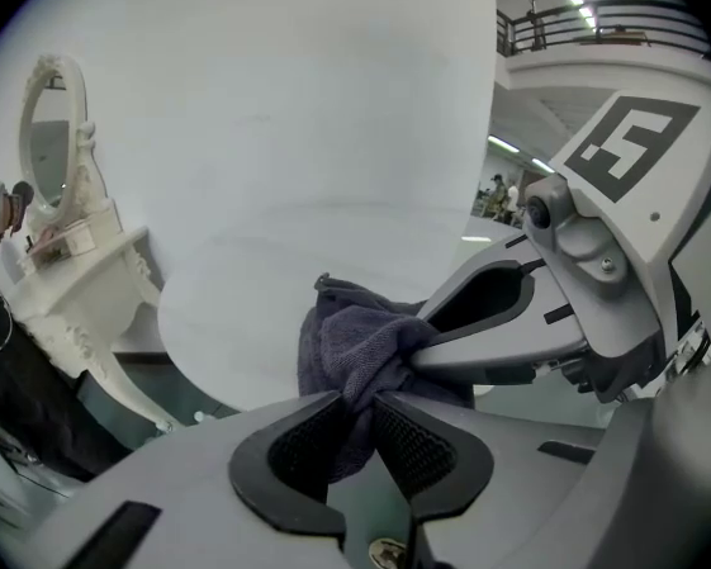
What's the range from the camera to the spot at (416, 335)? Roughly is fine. It's 12cm away.
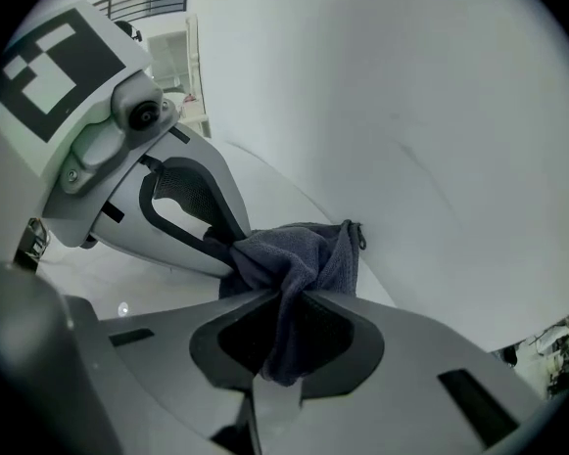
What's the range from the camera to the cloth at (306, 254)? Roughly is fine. It's 11cm away.
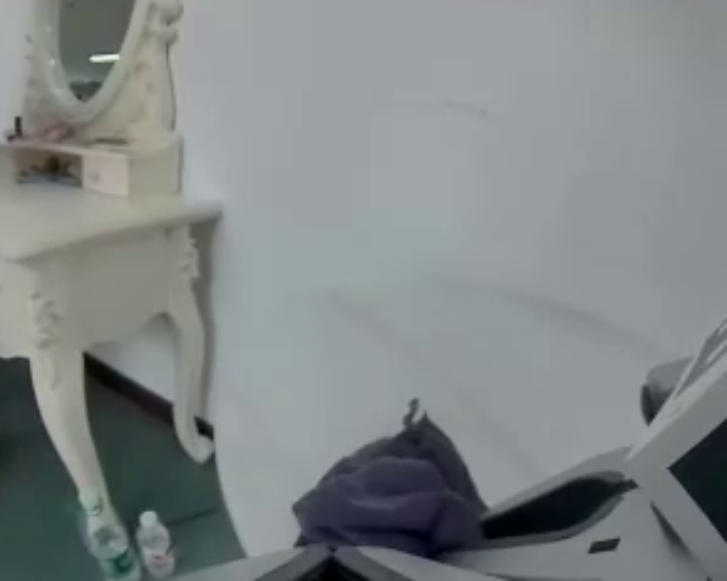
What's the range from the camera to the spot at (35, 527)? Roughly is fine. It's 60cm away.
